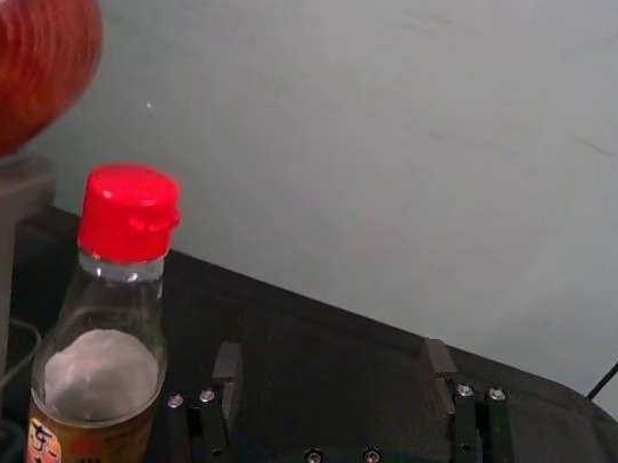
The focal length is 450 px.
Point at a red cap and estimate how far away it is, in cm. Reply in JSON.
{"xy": [131, 215], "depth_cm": 13.4}
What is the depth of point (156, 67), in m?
0.66
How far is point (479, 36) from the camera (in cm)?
58.9
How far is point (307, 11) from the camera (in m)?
0.61
